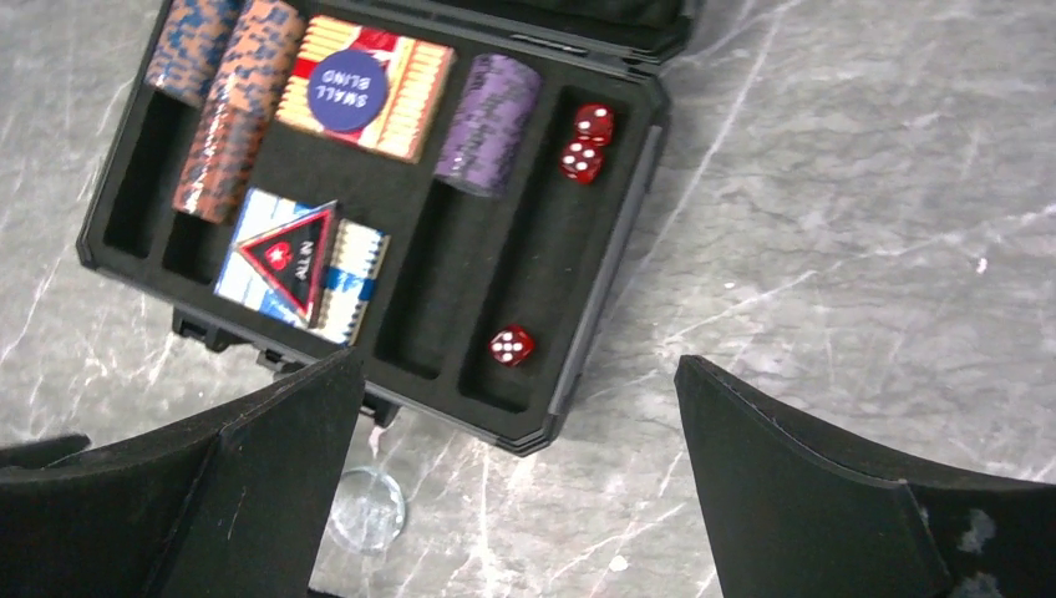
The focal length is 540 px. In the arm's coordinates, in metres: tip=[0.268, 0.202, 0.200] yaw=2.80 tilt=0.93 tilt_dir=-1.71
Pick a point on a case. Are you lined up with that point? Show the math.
Case: at (496, 262)
Spot straight below the gripper: (609, 337)
Offset right in the picture ≈ -0.051 m
Offset up in the picture ≈ 0.041 m
Picture right, in the arm's axes = (cos(yaw), sin(yaw)) = (cos(2.80), sin(2.80)) = (-0.942, 0.335)
Picture up, in the arm's axes = (-sin(yaw), cos(yaw)) = (-0.335, -0.942)
Move = offset right * picture right + offset up * picture up = -0.051 * (-0.942, 0.335) + 0.041 * (-0.335, -0.942) = (0.034, -0.056) m
Target = tip + move = (0.268, 0.202) + (0.034, -0.056) = (0.302, 0.146) m
Length of the move = sqrt(0.034^2 + (-0.056)^2) = 0.066 m
Lined up (within 0.02 m)? 0.066 >= 0.02, so no
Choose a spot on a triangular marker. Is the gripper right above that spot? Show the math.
Triangular marker: at (288, 252)
Spot straight below the gripper: (609, 337)
Offset right in the picture ≈ -0.163 m
Offset up in the picture ≈ 0.047 m
Picture right, in the arm's axes = (cos(yaw), sin(yaw)) = (cos(2.80), sin(2.80)) = (-0.942, 0.335)
Picture up, in the arm's axes = (-sin(yaw), cos(yaw)) = (-0.335, -0.942)
Move = offset right * picture right + offset up * picture up = -0.163 * (-0.942, 0.335) + 0.047 * (-0.335, -0.942) = (0.138, -0.099) m
Target = tip + move = (0.268, 0.202) + (0.138, -0.099) = (0.406, 0.103) m
Length of the move = sqrt(0.138^2 + (-0.099)^2) = 0.170 m
Lined up (within 0.02 m)? 0.170 >= 0.02, so no
